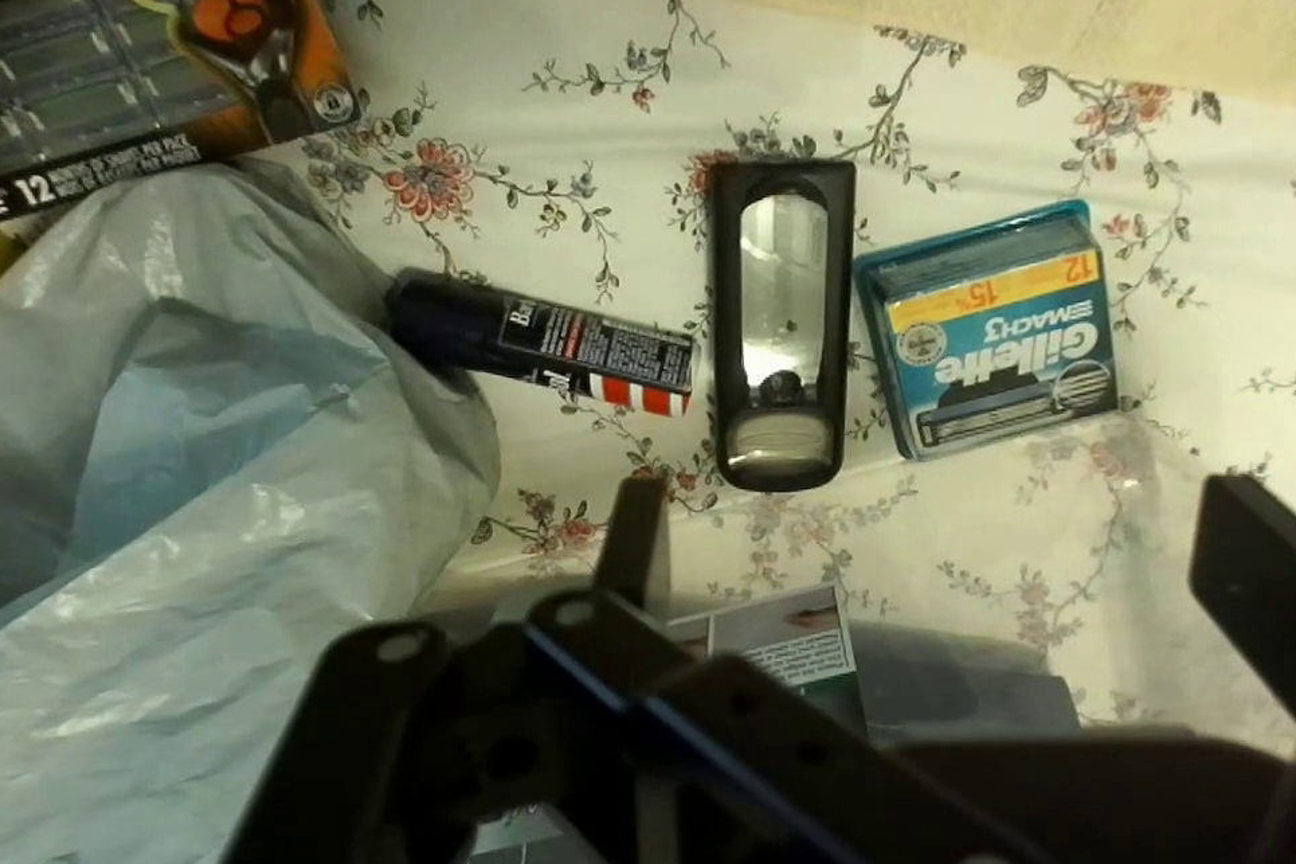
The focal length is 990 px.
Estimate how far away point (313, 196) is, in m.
0.403
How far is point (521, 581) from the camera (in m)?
0.486
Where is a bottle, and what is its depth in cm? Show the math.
Location: (540, 337)
Edge pixels: (387, 308), (690, 381)
Size in pixels = √((690 − 387)² + (381 − 308)²) = 312 px
Actual size ≈ 13.0 cm
Depth = focal length × actual size ÷ size in pixels = 990 × 13.0 ÷ 312 = 41.2 cm
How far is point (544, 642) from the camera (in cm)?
10.9
